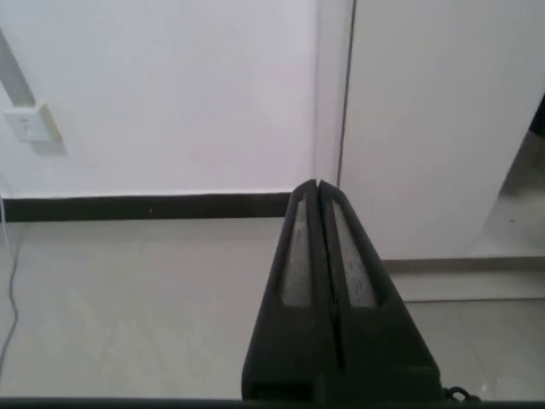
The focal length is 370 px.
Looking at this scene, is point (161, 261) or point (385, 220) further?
point (161, 261)

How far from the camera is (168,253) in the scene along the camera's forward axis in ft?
2.33

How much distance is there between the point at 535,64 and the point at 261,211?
20.37 inches

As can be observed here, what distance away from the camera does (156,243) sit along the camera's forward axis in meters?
0.73

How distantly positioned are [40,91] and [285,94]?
39.7 centimetres

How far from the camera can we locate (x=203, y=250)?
2.337ft

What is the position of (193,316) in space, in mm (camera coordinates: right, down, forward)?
(-130, 185, 618)

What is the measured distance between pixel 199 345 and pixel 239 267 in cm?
15.6

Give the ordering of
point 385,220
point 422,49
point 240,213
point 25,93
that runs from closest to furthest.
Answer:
point 422,49, point 385,220, point 25,93, point 240,213

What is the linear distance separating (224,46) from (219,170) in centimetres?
22.8

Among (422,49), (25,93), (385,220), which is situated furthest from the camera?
(25,93)

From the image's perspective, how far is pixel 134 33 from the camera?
0.56 metres

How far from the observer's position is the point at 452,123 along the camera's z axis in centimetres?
39.8

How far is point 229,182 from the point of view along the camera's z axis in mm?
727

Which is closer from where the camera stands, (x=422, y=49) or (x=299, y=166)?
(x=422, y=49)

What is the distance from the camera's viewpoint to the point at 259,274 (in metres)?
0.67

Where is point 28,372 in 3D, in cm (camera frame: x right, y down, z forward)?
(-36.4, 25.1, 56.1)

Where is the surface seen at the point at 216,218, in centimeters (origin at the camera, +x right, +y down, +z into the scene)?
(-11.5, 2.9, 76.8)

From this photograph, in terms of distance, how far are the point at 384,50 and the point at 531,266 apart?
542 mm

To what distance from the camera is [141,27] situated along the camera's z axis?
55.4cm

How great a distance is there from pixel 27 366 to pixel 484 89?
0.72m

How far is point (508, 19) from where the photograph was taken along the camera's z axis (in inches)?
13.00
